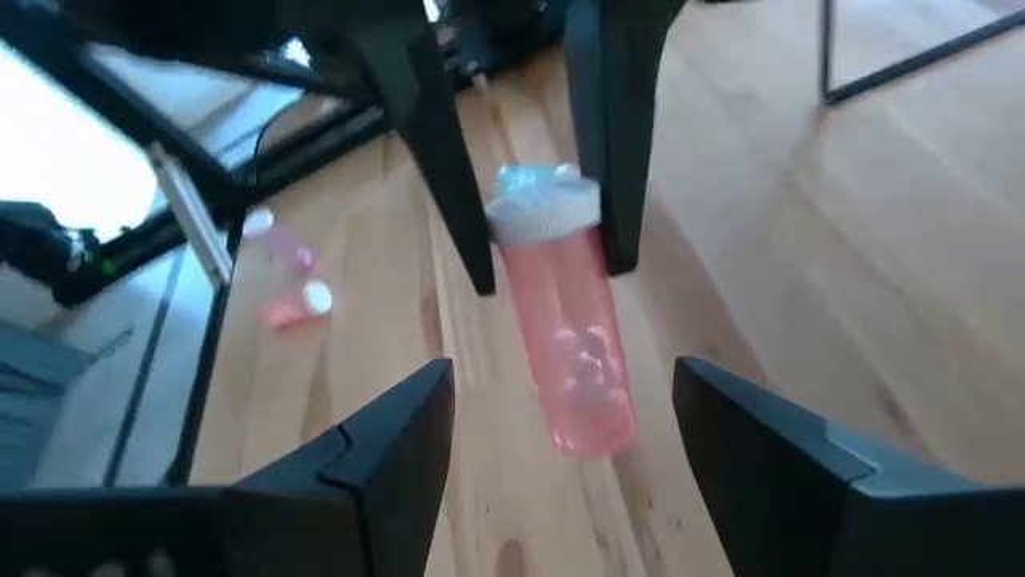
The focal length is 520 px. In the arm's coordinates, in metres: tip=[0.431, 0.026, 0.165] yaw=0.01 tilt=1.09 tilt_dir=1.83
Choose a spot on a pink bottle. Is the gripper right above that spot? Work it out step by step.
Pink bottle: pixel (564, 327)
Spot straight below the gripper: (588, 398)
Offset right in the image ≈ -0.001 m
Offset up in the image ≈ 0.012 m
Image right, in the arm's axes = (cos(yaw), sin(yaw)) = (cos(0.01), sin(0.01)) = (1.000, 0.010)
Image up, in the arm's axes = (-sin(yaw), cos(yaw)) = (-0.010, 1.000)
Move = offset right × image right + offset up × image up = -0.001 × (1.000, 0.010) + 0.012 × (-0.010, 1.000) = (-0.001, 0.012) m
New position = tip + move = (0.431, 0.026) + (-0.001, 0.012) = (0.430, 0.038) m
Length of the move = √((-0.001)² + 0.012²) = 0.012 m
Lined up (within 0.02 m)? 0.012 < 0.02, so yes
